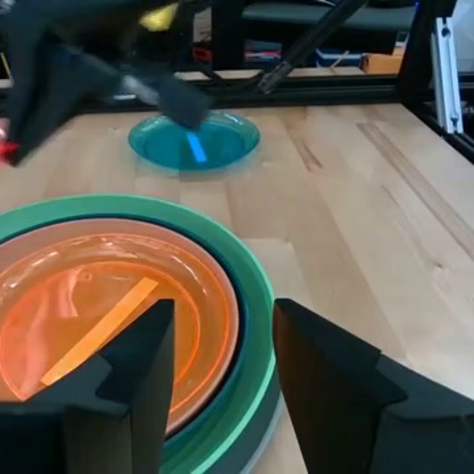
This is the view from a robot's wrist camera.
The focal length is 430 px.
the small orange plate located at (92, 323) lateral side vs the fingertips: left
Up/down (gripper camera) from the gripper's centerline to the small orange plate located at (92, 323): down
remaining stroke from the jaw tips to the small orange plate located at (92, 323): 140 mm
